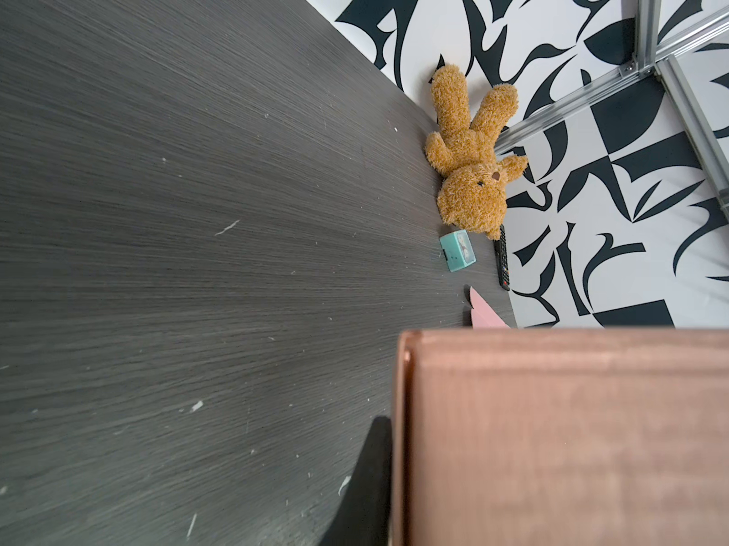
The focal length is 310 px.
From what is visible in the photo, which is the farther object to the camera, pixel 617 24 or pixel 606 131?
pixel 606 131

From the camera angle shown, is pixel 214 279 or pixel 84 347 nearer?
pixel 84 347

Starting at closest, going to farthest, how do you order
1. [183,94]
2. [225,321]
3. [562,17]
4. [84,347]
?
[84,347] → [225,321] → [183,94] → [562,17]

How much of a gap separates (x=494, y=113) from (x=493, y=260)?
0.304 meters

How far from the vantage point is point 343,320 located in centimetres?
30.6

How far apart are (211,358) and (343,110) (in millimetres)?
326

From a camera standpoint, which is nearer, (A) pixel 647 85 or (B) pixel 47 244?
(B) pixel 47 244

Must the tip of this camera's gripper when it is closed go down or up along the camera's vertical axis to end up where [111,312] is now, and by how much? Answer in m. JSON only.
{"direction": "up", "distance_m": 0.028}

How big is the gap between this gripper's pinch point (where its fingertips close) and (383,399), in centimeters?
23.4

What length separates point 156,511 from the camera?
0.586 feet

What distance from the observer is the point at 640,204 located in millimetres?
606

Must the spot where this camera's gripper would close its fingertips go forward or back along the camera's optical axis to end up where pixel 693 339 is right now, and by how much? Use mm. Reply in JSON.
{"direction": "back", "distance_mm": 44}

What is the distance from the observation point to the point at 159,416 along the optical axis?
0.620ft

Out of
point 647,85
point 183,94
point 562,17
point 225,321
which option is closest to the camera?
point 225,321

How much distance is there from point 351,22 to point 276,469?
0.566 metres

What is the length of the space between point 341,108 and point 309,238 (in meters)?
0.199

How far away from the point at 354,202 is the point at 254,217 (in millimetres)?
135

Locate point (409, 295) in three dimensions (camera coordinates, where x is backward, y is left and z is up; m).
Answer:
(-0.401, -0.062, -0.027)

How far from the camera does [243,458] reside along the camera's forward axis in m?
0.213

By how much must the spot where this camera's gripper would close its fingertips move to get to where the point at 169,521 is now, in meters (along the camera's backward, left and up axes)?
(-0.085, 0.112, -0.075)

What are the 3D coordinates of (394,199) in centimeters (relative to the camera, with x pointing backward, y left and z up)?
(-44.0, -4.6, 10.0)

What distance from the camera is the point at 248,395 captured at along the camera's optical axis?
225 millimetres

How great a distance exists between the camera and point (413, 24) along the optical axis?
0.497 m

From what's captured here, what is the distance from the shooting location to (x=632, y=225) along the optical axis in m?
0.614

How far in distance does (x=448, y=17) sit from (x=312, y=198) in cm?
42.5

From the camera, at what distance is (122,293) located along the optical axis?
0.191 m

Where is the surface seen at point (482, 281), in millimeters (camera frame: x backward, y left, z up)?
(-618, -250, -16)
